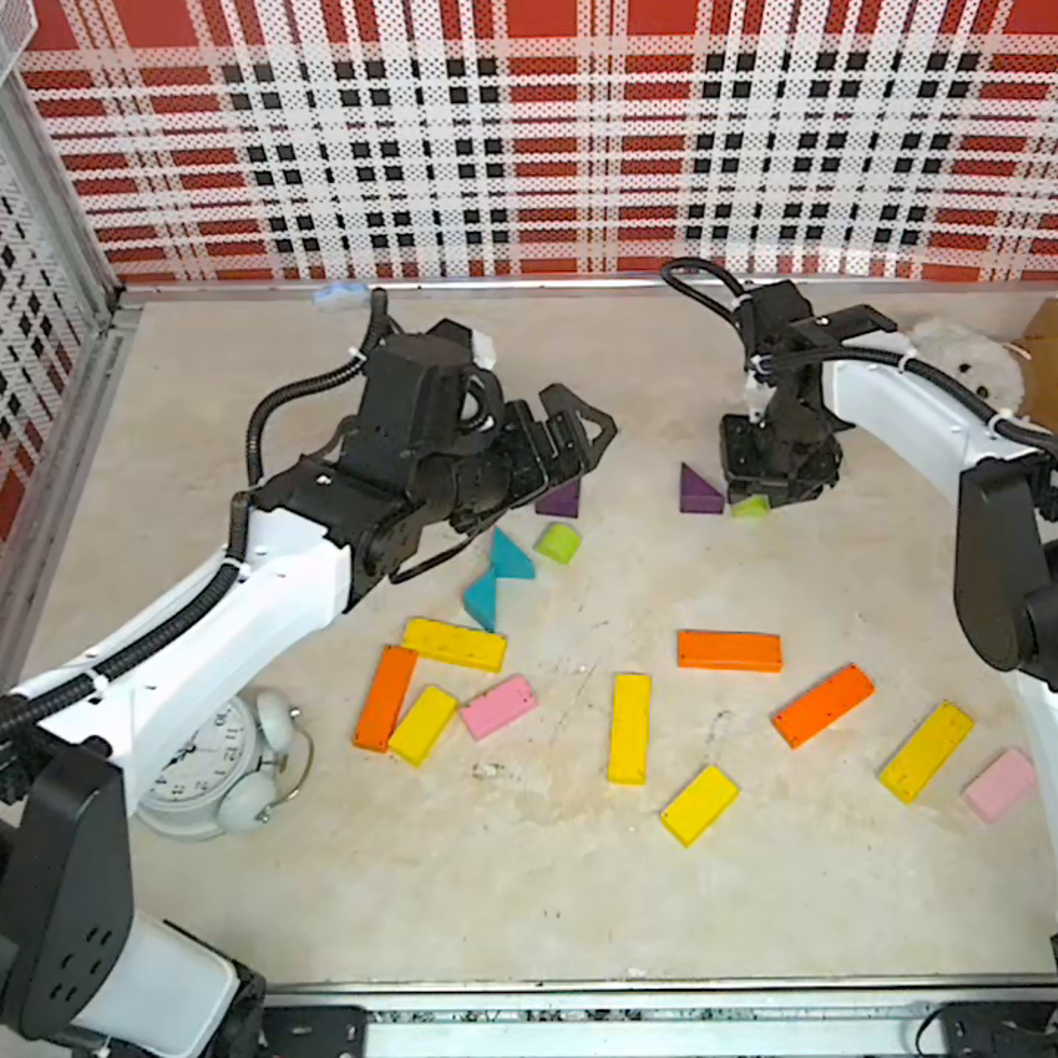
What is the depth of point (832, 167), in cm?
118.3
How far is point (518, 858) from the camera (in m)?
0.84
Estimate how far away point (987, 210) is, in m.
1.22
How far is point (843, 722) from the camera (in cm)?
91.2
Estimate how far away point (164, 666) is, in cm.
49.1
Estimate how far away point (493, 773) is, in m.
0.89
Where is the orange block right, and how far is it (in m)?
(807, 714), 0.909 m
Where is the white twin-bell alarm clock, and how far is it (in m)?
(239, 765), 0.840 m
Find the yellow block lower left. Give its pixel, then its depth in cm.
(431, 713), 90.4 cm
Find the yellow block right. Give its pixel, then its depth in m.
(922, 754), 0.885 m
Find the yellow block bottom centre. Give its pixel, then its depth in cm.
(691, 816), 84.6 cm
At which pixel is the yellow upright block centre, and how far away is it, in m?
(630, 766), 0.877 m
